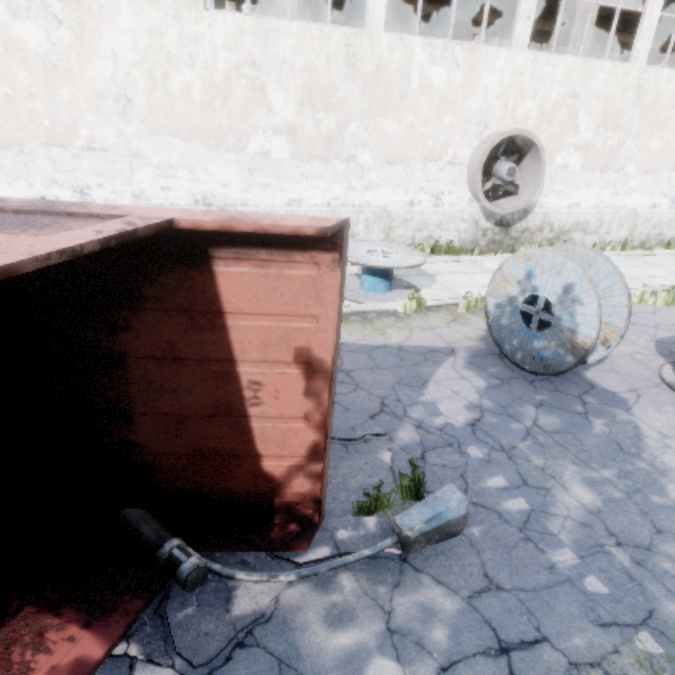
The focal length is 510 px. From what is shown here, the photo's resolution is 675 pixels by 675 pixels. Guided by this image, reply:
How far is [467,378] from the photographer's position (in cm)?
835

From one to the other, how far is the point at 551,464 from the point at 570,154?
39.2ft

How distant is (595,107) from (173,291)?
15.2m

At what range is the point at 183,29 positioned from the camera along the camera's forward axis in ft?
35.2

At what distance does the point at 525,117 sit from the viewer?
14228 millimetres

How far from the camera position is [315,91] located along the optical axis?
12.1 metres

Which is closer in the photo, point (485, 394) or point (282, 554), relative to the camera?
point (282, 554)

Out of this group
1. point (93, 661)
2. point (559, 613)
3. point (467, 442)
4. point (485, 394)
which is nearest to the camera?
point (93, 661)

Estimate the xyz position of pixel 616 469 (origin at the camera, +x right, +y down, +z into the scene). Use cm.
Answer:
(352, 167, 647)

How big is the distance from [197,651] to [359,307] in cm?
756

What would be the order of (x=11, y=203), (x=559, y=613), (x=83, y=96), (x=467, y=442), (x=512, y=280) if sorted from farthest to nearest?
(x=83, y=96) > (x=512, y=280) > (x=467, y=442) > (x=559, y=613) > (x=11, y=203)

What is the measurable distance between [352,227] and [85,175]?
6532mm

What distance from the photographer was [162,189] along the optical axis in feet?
39.0

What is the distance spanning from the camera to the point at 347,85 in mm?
12295

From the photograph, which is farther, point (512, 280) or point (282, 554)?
point (512, 280)

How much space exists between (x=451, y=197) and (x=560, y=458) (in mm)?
9643

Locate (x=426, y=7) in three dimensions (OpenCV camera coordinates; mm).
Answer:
(4563, -17005, 26667)

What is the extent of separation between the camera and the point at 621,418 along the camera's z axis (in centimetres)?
759

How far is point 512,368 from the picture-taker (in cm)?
879

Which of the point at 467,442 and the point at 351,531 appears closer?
the point at 351,531

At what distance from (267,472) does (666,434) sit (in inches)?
232

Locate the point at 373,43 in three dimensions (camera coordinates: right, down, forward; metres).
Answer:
(0.84, -6.87, 12.10)

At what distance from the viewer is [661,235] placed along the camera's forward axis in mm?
17879
